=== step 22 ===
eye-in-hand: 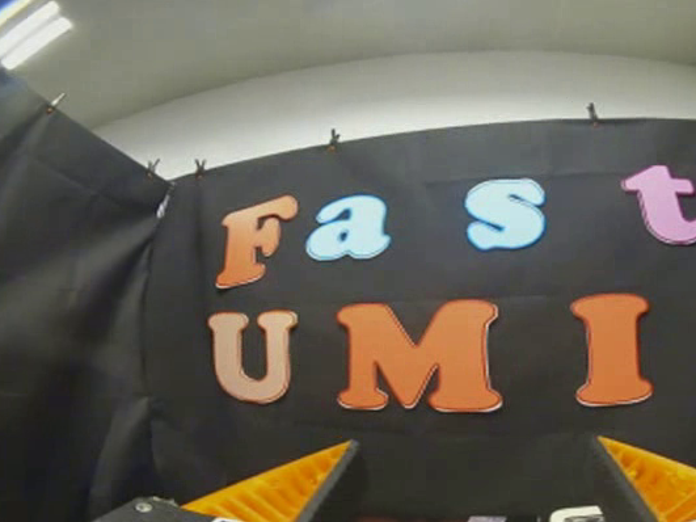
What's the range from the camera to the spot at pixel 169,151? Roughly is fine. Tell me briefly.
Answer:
2.4 meters.
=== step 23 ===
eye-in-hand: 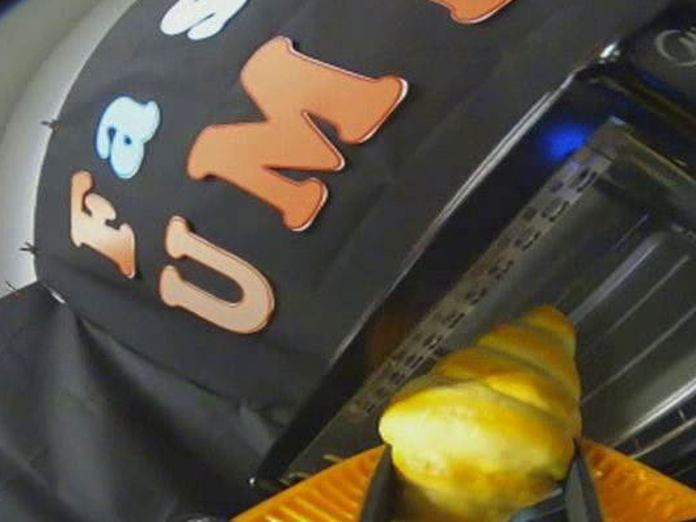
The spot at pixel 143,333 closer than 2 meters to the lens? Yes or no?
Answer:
Yes.
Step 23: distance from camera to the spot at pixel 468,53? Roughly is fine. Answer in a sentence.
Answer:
That's 0.6 meters.
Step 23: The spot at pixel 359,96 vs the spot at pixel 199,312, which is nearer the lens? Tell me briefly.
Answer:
The spot at pixel 359,96, it seems.
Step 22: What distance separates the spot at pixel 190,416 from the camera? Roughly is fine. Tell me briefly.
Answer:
Looks like 1.1 meters.
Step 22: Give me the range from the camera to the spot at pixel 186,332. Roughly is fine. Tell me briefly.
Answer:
Close to 1.2 meters.
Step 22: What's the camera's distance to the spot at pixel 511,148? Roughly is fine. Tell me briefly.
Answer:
1.0 meters from the camera.
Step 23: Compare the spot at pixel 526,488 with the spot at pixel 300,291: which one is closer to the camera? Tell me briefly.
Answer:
Should be the spot at pixel 526,488.
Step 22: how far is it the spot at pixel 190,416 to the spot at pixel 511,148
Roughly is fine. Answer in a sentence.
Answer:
That's roughly 1.2 meters.
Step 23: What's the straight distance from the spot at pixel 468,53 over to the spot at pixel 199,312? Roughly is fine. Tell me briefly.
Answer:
About 0.9 meters, straight-line.
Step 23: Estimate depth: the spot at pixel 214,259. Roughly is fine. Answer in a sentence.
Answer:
Its depth is about 0.9 meters.
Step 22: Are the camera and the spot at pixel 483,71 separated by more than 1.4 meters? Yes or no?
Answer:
Yes.
